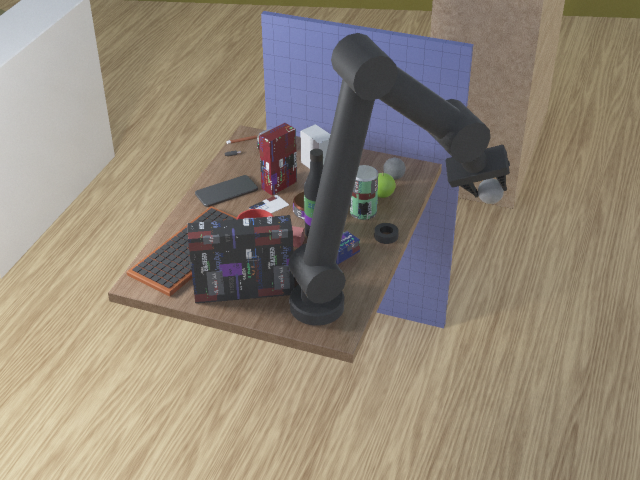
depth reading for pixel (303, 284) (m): 2.08
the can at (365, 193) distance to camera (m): 2.37
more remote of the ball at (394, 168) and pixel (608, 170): pixel (608, 170)
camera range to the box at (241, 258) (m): 2.13
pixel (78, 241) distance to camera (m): 3.62
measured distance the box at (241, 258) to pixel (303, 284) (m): 0.15
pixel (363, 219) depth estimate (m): 2.42
